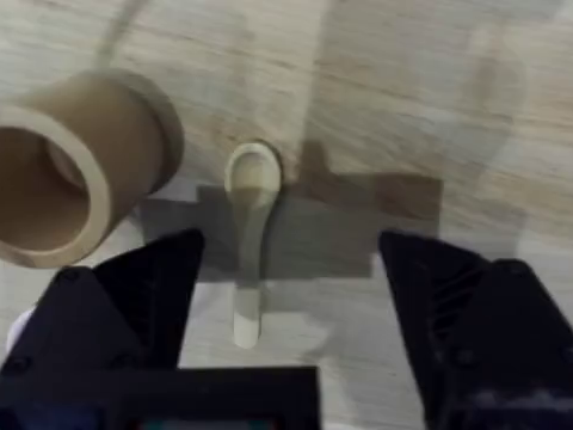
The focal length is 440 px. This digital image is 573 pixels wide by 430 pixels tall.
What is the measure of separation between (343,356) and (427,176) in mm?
109

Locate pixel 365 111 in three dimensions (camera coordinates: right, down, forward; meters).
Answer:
(0.033, -0.043, 0.183)

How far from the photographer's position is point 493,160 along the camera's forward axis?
19.0cm

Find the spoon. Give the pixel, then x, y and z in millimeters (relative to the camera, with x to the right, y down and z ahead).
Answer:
(250,221), at (-17, 3, 204)

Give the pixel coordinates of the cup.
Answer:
[42,167]

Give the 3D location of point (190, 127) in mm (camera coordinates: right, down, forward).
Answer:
(-42, -38, 188)

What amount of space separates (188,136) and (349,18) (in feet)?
0.27

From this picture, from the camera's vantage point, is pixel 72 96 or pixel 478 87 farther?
pixel 478 87

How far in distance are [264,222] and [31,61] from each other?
119 millimetres

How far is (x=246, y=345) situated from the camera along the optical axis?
0.23 metres

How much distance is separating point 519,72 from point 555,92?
0.059 ft

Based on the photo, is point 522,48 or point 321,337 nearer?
point 522,48

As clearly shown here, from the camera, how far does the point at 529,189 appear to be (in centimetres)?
19.5

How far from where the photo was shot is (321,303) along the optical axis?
8.83 inches

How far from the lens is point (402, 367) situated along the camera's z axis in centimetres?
24.0

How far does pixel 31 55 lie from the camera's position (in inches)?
7.02

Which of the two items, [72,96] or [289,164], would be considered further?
[289,164]

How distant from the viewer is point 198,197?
0.20 m

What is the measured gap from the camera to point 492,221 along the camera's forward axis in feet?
0.66
